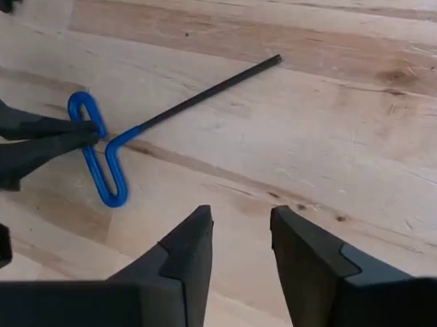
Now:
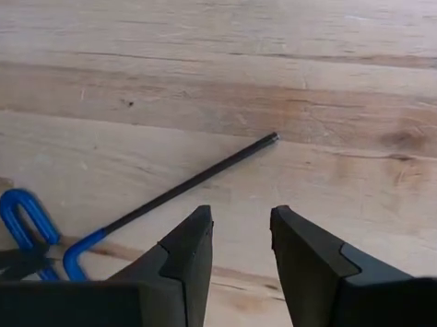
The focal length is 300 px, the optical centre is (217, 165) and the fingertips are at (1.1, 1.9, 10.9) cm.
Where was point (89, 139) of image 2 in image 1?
[152, 60]
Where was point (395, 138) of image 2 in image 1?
[391, 76]
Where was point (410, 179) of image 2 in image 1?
[400, 111]
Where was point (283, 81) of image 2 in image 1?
[305, 24]
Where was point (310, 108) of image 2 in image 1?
[323, 46]
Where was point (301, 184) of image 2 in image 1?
[307, 107]
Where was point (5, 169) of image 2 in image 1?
[87, 79]
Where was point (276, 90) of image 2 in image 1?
[298, 31]
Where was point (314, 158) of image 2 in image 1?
[322, 87]
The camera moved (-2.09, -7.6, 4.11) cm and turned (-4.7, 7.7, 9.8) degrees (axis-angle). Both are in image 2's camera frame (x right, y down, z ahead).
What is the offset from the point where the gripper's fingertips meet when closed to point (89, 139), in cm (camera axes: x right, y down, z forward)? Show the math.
Same point in image 1: (152, 60)
Lens distortion: small
Corrected for the turn = (152, 60) rotated by (4.7, -7.7, -9.8) degrees = (85, 44)
Shift in y = 44 - 139 = -95 px
Pixels from centre = 44 - 165 = -121 px
Depth = (focal length * move down - pixels from centre * move ahead) / shift = (300 * (-7.6) - (-121) * 4.11) / (-95) = (-2280 - (-497.31)) / (-95) = -1782.69 / (-95) = 18.8 cm
Right of the camera = (x - centre x) * depth / focal length = (89 - 217) * 18.8 / 300 = -8.0 cm
Down from the camera = (y - centre y) * depth / focal length = (139 - 165) * 18.8 / 300 = -1.6 cm
From the fingertips = (right, down, depth) - fingertips = (-8.0, -1.6, 18.8) - (1.1, 1.9, 10.9) = (-9.1, -3.5, 7.9) cm
If I closed now, would that point be between the fingertips? no
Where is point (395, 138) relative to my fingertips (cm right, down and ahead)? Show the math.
Same point in image 1: (391, 76)
Lens distortion: small
Corrected for the turn = (391, 76) rotated by (4.7, -7.7, -9.8) degrees = (327, 31)
Shift in y = 31 - 138 = -107 px
Pixels from centre = 31 - 165 = -134 px
Depth = (focal length * move down - pixels from centre * move ahead) / shift = (300 * (-7.6) - (-134) * 4.11) / (-107) = (-2280 - (-550.74)) / (-107) = -1729.26 / (-107) = 16.2 cm
Right of the camera ~ 9.8 cm
Down from the camera ~ -1.5 cm
From the fingertips = (right, down, depth) - fingertips = (9.8, -1.5, 16.2) - (1.1, 1.9, 10.9) = (8.7, -3.4, 5.3) cm
If I closed now, would that point be between the fingertips? no
